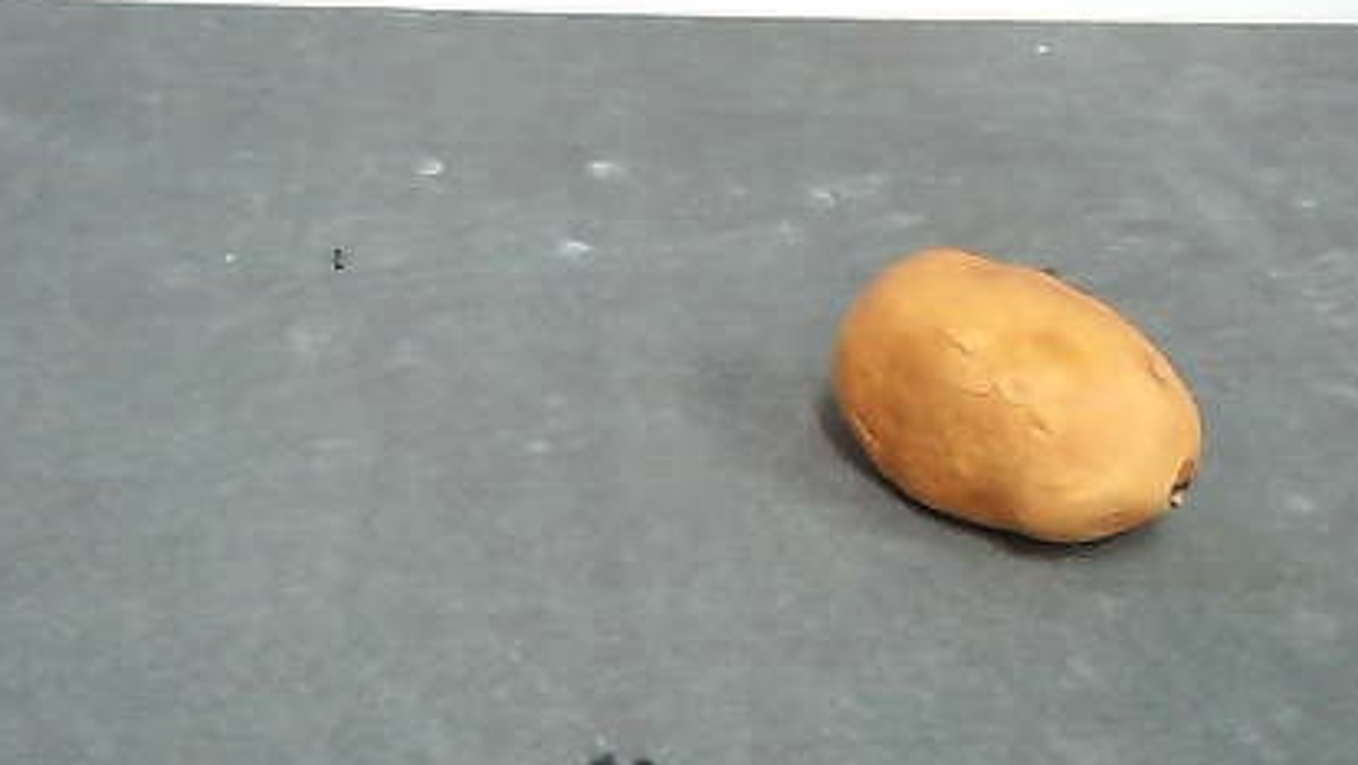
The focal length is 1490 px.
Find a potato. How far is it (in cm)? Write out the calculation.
Location: (1018, 395)
Endpoints: (835, 355), (1201, 446)
Apparent size = sqrt((1201 - 835)**2 + (446 - 355)**2) = 377 px
Real size ~ 8.9 cm
Depth = focal length * real size / apparent size = 1490 * 8.9 / 377 = 35.2 cm
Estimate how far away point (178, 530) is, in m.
0.349
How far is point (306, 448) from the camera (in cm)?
38.2
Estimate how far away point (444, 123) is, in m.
0.581
